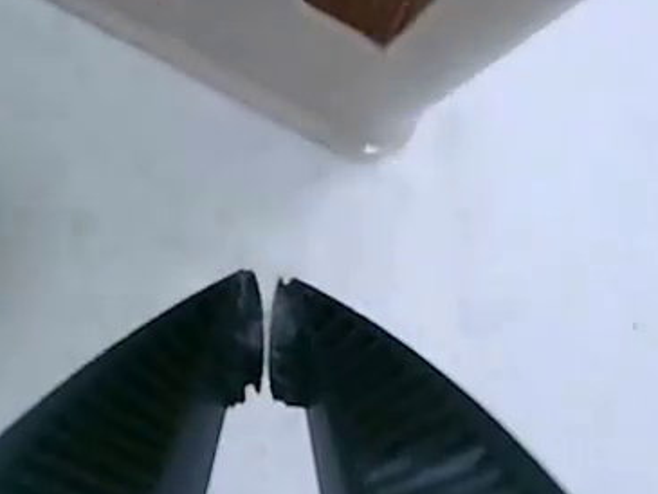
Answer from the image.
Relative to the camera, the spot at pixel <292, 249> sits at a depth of 0.233 m.
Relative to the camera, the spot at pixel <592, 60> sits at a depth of 0.279 m.
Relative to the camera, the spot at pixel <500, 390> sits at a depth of 0.242 m.
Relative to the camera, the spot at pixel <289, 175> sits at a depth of 0.237 m.
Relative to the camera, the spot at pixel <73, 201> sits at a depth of 0.218 m.
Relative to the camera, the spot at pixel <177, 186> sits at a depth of 0.227 m.
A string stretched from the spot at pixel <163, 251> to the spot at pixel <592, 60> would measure 0.162 m.
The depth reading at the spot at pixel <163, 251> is 0.222 m.
